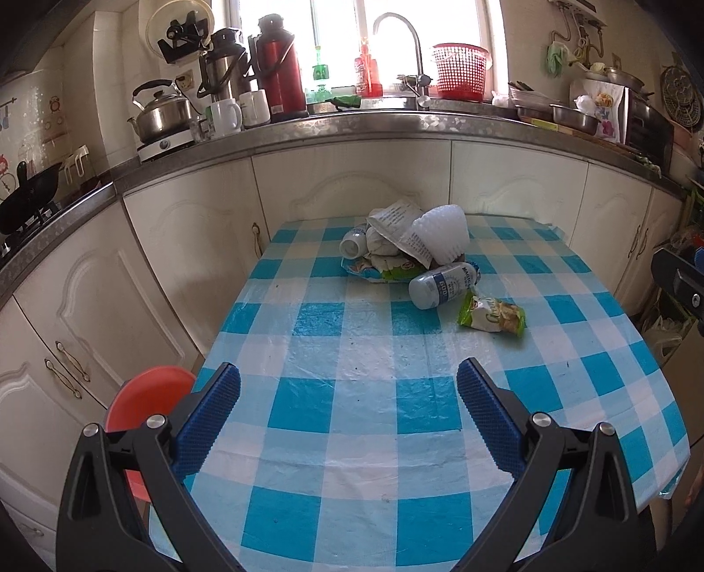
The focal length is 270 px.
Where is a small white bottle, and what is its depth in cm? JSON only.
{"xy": [354, 247], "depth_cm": 37.2}
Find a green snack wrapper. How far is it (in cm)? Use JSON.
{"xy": [493, 315], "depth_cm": 26.6}
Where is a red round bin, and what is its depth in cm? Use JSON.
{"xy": [145, 405], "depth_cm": 34.5}
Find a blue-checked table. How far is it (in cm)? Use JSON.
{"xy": [352, 423], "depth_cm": 20.8}
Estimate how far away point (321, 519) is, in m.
0.140
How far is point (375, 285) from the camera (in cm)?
36.0
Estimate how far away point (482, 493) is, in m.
0.140
